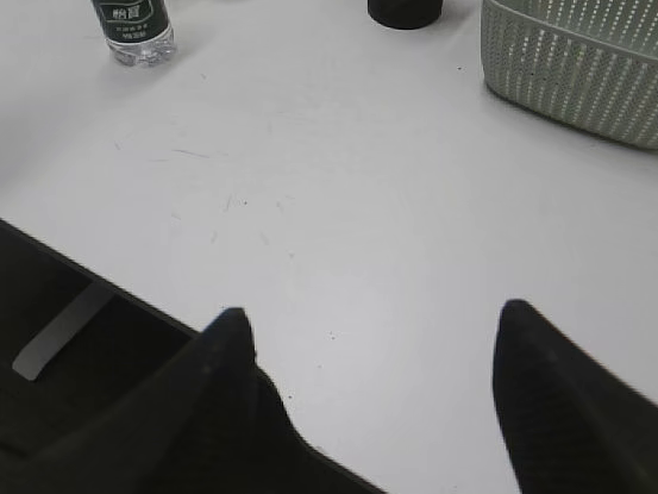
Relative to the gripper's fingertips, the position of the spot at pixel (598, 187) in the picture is higher.
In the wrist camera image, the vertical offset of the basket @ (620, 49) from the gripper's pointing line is 0.013m up.
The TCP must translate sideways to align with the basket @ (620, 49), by 0.177m to the right.
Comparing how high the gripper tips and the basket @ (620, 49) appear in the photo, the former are lower.
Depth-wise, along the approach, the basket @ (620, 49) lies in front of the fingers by 0.323m.
